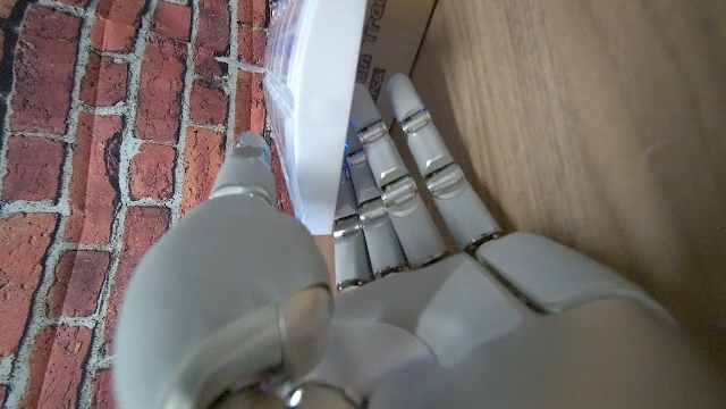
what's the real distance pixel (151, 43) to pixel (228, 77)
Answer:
Around 125 mm
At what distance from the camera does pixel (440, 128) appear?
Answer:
Around 157 mm
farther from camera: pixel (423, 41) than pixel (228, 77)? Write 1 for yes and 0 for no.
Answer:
0
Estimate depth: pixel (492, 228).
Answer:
Around 93 mm
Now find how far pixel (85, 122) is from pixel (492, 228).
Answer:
Around 565 mm
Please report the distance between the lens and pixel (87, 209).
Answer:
Around 373 mm
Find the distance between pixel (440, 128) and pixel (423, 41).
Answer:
Around 62 mm
